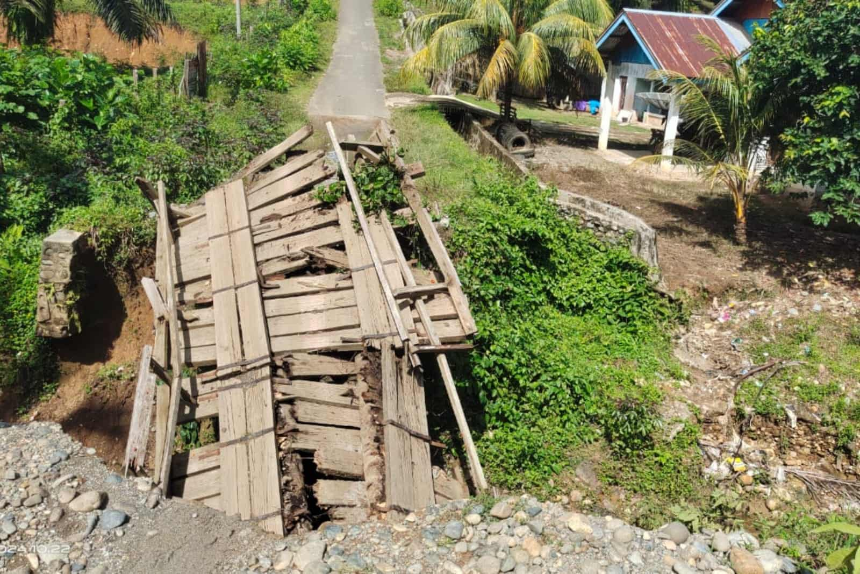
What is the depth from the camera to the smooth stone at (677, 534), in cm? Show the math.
Edges: (661, 532), (689, 532)
Real size across the line of sight ~ 22.6 cm
Size in pixels = 689 - 661 = 28 px
Focal length ~ 630 px
Distance = focal length * real size / size in pixels = 630 * 22.6 / 28 = 508.5 cm
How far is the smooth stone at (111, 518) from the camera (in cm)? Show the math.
Edges: (98, 519), (129, 519)
Real size across the line of sight ~ 22.1 cm
Size in pixels = 129 - 98 = 31 px
Distance = focal length * real size / size in pixels = 630 * 22.1 / 31 = 449.1 cm
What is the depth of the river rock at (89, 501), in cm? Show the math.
Edges: (68, 507), (106, 496)
Real size across the line of sight ~ 29.1 cm
Size in pixels = sqrt((106 - 68)**2 + (507 - 496)**2) = 40 px
Distance = focal length * real size / size in pixels = 630 * 29.1 / 40 = 458.3 cm
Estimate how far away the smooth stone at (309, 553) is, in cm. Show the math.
Edges: (293, 562), (326, 545)
Real size across the line of sight ~ 26.4 cm
Size in pixels = sqrt((326 - 293)**2 + (562 - 545)**2) = 37 px
Distance = focal length * real size / size in pixels = 630 * 26.4 / 37 = 449.5 cm
